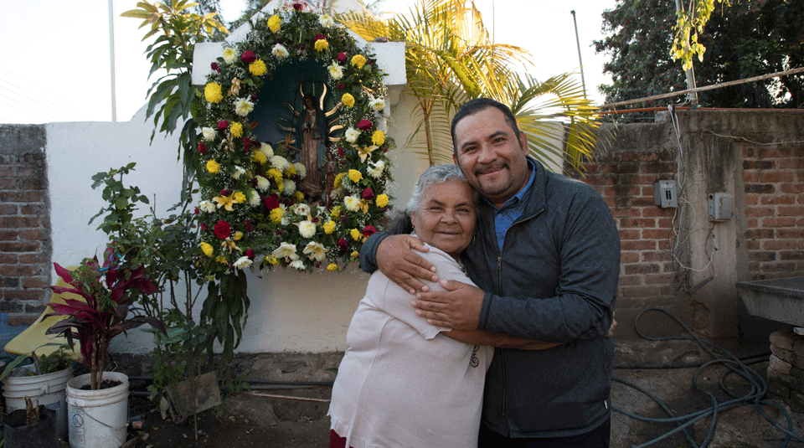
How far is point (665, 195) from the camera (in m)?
3.621
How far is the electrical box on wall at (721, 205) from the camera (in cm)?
359.6
